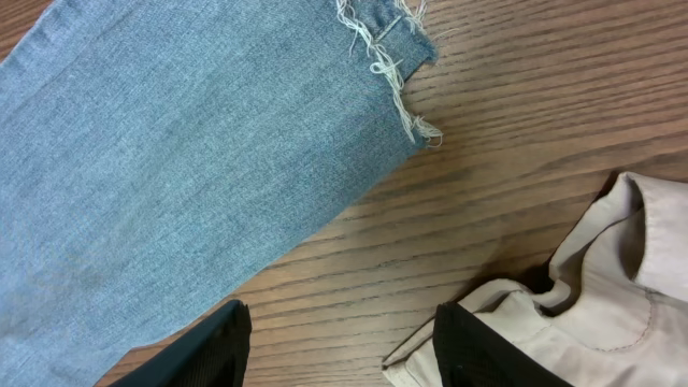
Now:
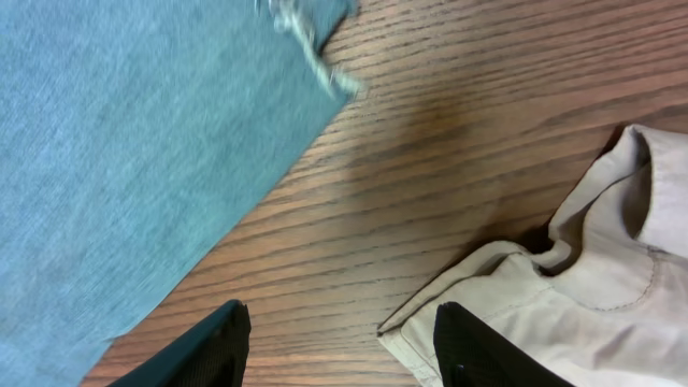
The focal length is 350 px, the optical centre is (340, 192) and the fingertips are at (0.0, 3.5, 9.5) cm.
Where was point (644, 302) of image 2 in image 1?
[643, 344]
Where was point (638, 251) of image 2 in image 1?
[635, 292]
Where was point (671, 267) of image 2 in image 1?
[668, 309]
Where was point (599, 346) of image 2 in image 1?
[602, 384]
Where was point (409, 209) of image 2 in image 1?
[414, 245]
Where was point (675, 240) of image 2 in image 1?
[671, 283]
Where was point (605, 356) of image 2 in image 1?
out of view
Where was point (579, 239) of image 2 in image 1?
[579, 279]
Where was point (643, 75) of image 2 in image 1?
[634, 125]
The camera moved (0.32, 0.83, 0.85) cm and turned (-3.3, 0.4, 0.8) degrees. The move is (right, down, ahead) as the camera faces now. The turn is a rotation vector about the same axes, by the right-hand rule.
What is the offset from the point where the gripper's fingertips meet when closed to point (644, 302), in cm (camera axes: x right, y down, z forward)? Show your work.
In image 1: (643, 344)
Lens distortion: small
With the camera's turn undone = (643, 344) rotated by (3.3, -0.4, -0.8) degrees = (634, 316)
Disparity in y = 316 - 302 = 14 px
Pixels from centre = 316 - 192 = 124 px
Depth = (focal length * move down - pixels from centre * move ahead) / disparity = (350 * 0.83 - 124 * 0.85) / 14 = (290.5 - 105.4) / 14 = 185.1 / 14 = 13.2 cm
Right of the camera = (x - centre x) * depth / focal length = (644 - 340) * 13.2 / 350 = 11.5 cm
Down from the camera = (y - centre y) * depth / focal length = (302 - 192) * 13.2 / 350 = 4.1 cm
Offset = (right, down, depth) - fingertips = (11.5, 4.1, 13.2) - (0.0, 3.5, 9.5) = (11.5, 0.6, 3.7) cm
If I closed now, would that point be between the fingertips? no
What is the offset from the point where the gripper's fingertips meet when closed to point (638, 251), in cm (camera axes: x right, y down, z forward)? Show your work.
In image 1: (635, 292)
Lens distortion: small, but the parallax is too slight for a reliable depth
Depth by eye ≈ 13.8 cm
Right of the camera ≈ 11.9 cm
Down from the camera ≈ 2.4 cm
Offset = (right, down, depth) - fingertips = (11.9, 2.4, 13.8) - (0.0, 3.5, 9.5) = (11.9, -1.1, 4.3) cm
If I closed now, would that point be between the fingertips? no
